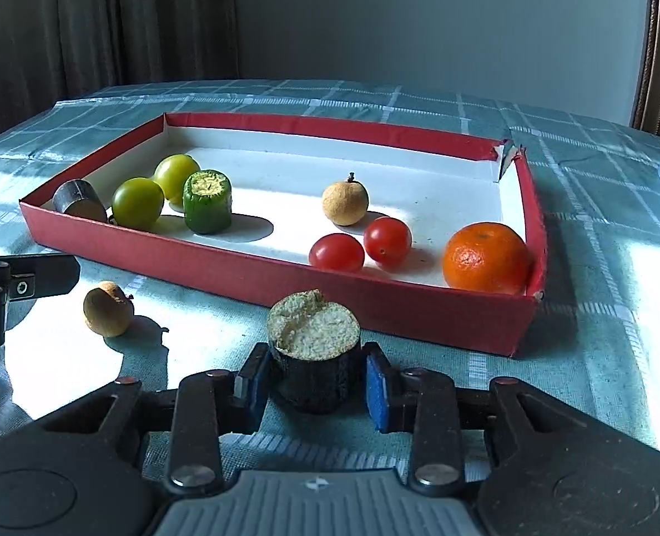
Query: How far do you reckon the red tray at (409, 315) is from pixel (358, 416)? Use a full sentence.
Result: The segment joining the red tray at (409, 315) and pixel (358, 416) has a length of 5.1 cm.
Query: What distance separates the loose longan at (108, 309) from the camera? Use a full sentence.
Result: The estimated depth of the loose longan at (108, 309) from the camera is 17.3 cm.
Query: Tell me how far into the scene the tangerine at (485, 257) sits, measured from the camera. Use a full sentence.
Result: The z-distance from the camera to the tangerine at (485, 257) is 18.2 cm.
Query: dist pixel (436, 323) to the tangerine at (485, 257)? Use a full sentence.
Result: The vector from pixel (436, 323) to the tangerine at (485, 257) has a length of 4.1 cm.
Query: Can you estimate how far pixel (253, 360) is from the loose longan at (108, 309)? Use a full sentence.
Result: The distance from the loose longan at (108, 309) to pixel (253, 360) is 9.4 cm.
Query: Ranking pixel (247, 169) and the red tray at (409, 315) by distance from the camera, which comes out farther? Use a full sentence.
Result: Between pixel (247, 169) and the red tray at (409, 315), the one lying at greater depth is pixel (247, 169).
Query: From where the camera sits, does pixel (102, 313) lie nearer than pixel (253, 360)? Answer yes or no.
Result: No.
Query: Does pixel (358, 416) or pixel (436, 323) sit farther from the camera? Use a full sentence.
Result: In terms of distance to the camera, between pixel (358, 416) and pixel (436, 323) the larger belongs to pixel (436, 323).
